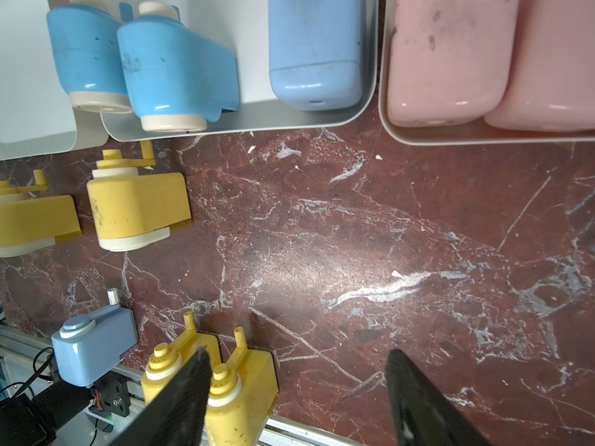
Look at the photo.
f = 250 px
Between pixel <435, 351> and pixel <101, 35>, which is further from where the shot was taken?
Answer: pixel <435, 351>
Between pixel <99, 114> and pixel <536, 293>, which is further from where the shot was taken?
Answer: pixel <99, 114>
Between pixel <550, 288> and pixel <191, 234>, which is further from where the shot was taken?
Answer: pixel <191, 234>
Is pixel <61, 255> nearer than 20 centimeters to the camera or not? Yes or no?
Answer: no
